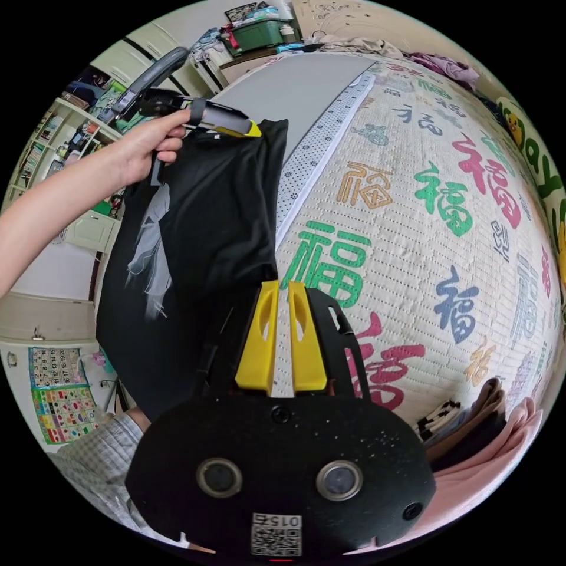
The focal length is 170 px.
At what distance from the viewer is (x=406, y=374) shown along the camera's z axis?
18.9 centimetres

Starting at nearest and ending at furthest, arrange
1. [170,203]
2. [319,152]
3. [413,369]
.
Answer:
[413,369], [319,152], [170,203]

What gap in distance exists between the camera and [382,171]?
222 mm

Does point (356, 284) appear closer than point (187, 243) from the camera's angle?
Yes

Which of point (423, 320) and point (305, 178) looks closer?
point (423, 320)

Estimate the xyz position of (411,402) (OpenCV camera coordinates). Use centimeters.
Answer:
(19.9, 17.8, 17.9)

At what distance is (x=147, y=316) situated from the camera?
0.318 m

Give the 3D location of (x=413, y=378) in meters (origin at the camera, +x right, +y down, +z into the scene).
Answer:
(0.193, 0.134, 0.185)

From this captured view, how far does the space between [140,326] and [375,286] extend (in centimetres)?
52.2

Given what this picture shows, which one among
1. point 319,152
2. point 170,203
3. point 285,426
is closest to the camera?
point 285,426

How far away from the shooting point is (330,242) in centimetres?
24.2

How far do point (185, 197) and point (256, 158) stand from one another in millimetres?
188

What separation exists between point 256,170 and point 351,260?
233 mm

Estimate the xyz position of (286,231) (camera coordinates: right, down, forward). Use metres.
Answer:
(0.001, -0.093, 0.260)

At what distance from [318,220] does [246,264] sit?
0.135 meters

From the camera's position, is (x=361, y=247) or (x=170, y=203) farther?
(x=170, y=203)

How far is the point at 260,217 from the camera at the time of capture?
246mm

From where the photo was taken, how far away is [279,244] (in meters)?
0.263

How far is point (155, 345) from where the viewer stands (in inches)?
12.01

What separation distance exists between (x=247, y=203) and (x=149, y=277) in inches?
11.72

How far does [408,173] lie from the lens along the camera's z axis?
0.207 metres

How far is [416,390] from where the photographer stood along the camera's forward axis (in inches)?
7.08

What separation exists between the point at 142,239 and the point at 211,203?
265 millimetres
